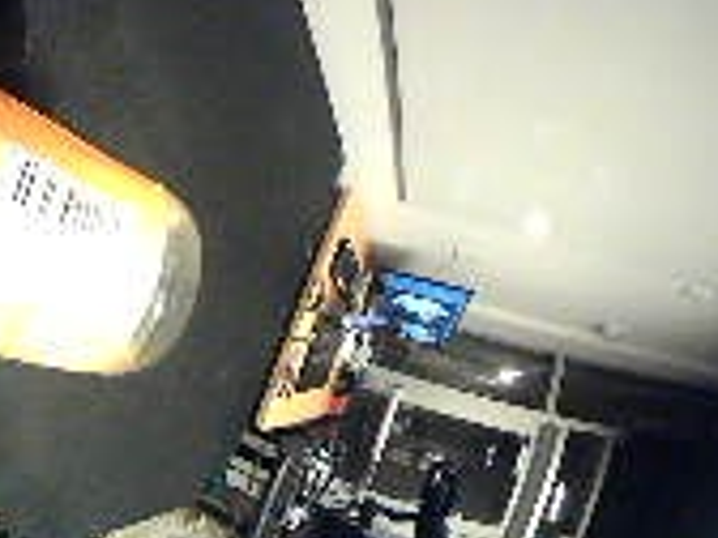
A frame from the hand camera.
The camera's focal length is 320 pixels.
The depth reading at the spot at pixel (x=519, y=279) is 1.365 meters.
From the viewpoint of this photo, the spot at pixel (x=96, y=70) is 0.203 meters away.
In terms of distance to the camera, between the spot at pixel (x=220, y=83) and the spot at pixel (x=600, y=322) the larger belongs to the spot at pixel (x=600, y=322).
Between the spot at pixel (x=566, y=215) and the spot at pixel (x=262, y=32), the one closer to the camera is the spot at pixel (x=262, y=32).
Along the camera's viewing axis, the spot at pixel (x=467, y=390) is 2.452 meters out.
